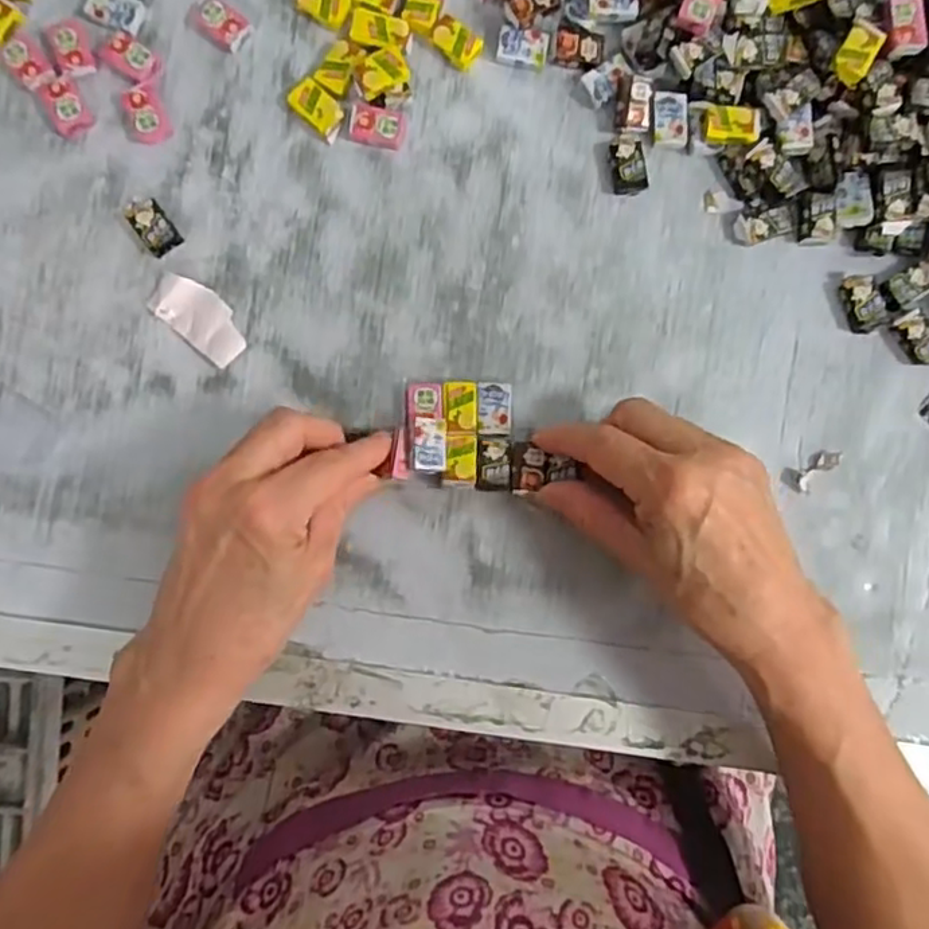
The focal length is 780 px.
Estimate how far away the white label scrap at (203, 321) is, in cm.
39.2
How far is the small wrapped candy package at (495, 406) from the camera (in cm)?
39.1
